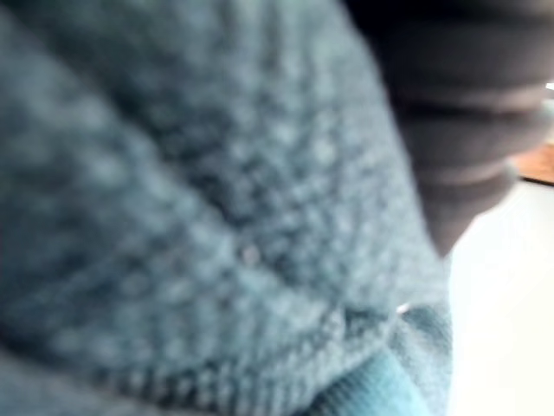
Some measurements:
From where this photo was taken, how far away is the spot at 341,335?
67 mm
Give the depth of the spot at 80,40 relative to the camera.
44 mm
Looking at this photo, what's the depth of the spot at 305,361?
62 mm
